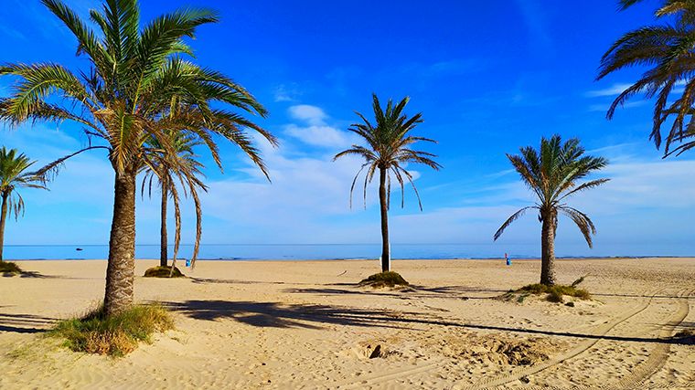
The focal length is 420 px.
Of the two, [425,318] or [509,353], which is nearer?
[509,353]

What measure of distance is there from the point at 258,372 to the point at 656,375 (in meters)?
6.80

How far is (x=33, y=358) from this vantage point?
704cm

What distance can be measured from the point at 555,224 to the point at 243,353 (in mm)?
15042

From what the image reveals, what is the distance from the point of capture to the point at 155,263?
42.1 metres

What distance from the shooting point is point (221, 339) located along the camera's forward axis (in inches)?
383

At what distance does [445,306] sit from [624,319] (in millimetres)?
5320

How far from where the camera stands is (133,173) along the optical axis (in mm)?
8953

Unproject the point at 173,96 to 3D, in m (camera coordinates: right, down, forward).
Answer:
(-3.77, -2.14, 9.02)

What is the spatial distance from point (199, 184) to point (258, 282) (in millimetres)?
14447

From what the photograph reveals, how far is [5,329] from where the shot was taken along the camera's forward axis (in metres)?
9.12

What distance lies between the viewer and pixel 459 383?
22.4 feet

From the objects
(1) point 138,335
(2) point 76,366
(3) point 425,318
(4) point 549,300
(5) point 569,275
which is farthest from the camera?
(5) point 569,275

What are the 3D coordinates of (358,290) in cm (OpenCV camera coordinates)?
(50, 452, 1961)

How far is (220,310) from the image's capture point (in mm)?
13273

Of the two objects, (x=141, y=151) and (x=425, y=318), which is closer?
(x=141, y=151)

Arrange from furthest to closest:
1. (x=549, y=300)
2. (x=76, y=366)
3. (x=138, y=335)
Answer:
(x=549, y=300), (x=138, y=335), (x=76, y=366)

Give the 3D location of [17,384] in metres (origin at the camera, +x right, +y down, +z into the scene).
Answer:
(-4.88, 2.80, 6.16)

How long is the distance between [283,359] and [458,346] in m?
3.77

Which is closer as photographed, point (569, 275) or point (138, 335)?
point (138, 335)

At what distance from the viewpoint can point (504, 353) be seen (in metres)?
8.48

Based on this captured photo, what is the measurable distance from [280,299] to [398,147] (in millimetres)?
10504

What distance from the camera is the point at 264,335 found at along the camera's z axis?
10172 mm
